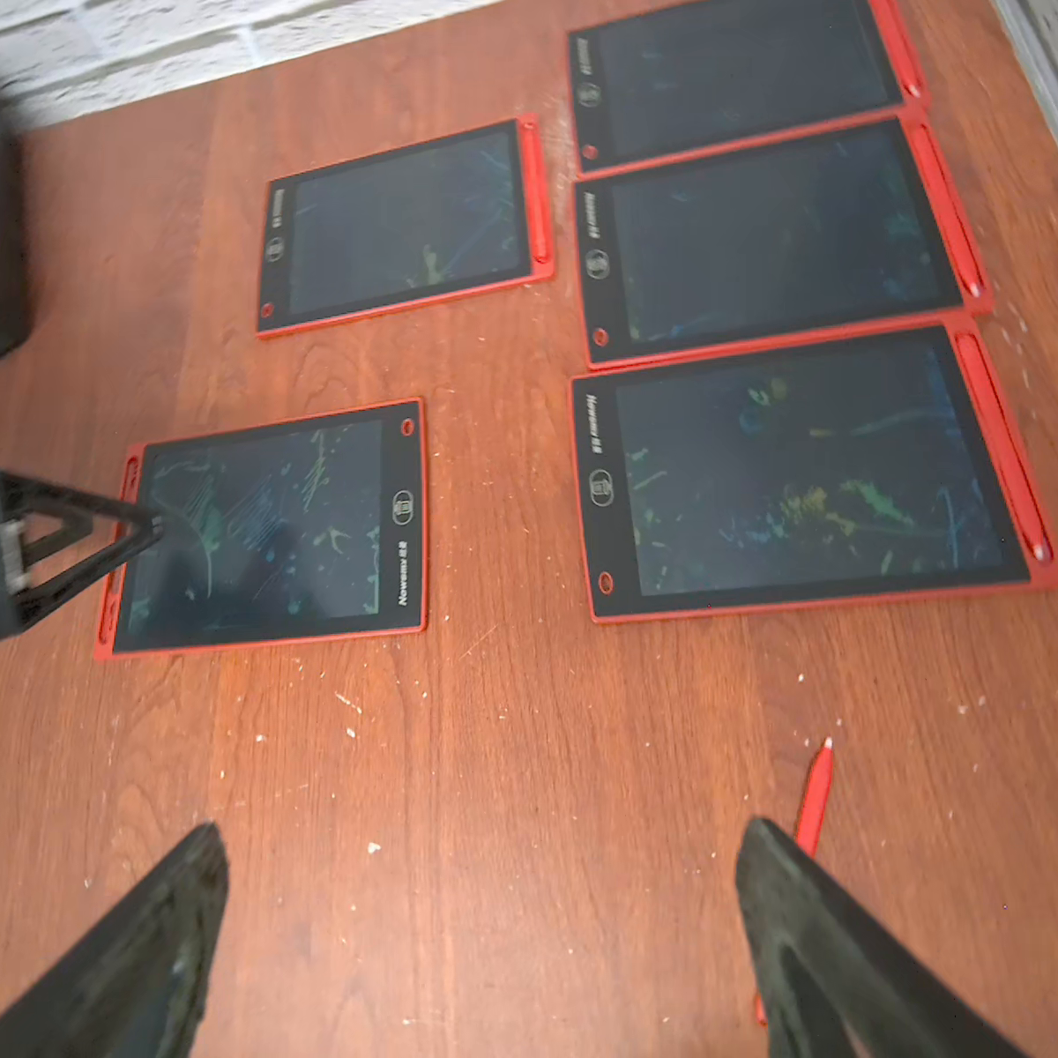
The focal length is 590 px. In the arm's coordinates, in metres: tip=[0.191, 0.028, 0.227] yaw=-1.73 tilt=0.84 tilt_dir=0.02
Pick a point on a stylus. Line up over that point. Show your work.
Stylus: at (814, 798)
Spot straight below the gripper: (573, 791)
Error right in the image ~ 0.110 m
Error up in the image ~ 0.000 m
Image right, in the arm's axes = (cos(yaw), sin(yaw)) = (cos(-1.73), sin(-1.73)) = (-0.159, -0.987)
Image up, in the arm's axes = (-sin(yaw), cos(yaw)) = (0.987, -0.159)
Move = error right * image right + error up * image up = 0.110 * (-0.159, -0.987) + 0.000 * (0.987, -0.159) = (-0.017, -0.109) m
Target = tip + move = (0.191, 0.028) + (-0.017, -0.109) = (0.174, -0.081) m
Length of the move = sqrt((-0.017)**2 + (-0.109)**2) = 0.110 m
Lined up before moving (within 0.02 m)? 0.110 >= 0.02, so no
